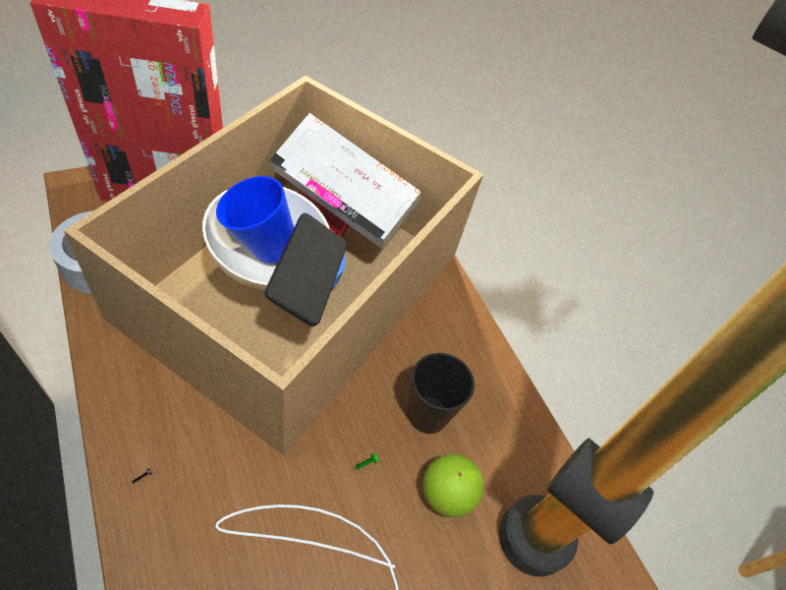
How far away does the spot at pixel <221, 26> sit from the point where this was shot? Reply in plain English.
Roughly 240.2 cm.

Is the spot at pixel <655, 415> or the cup at <252, 210> the nearer one? Reply in plain English.
The spot at pixel <655, 415> is the nearer one.

Along the viewing direction, how far away is the phone at <307, 270>? Reply in plain English.
Maybe 67.5 cm.

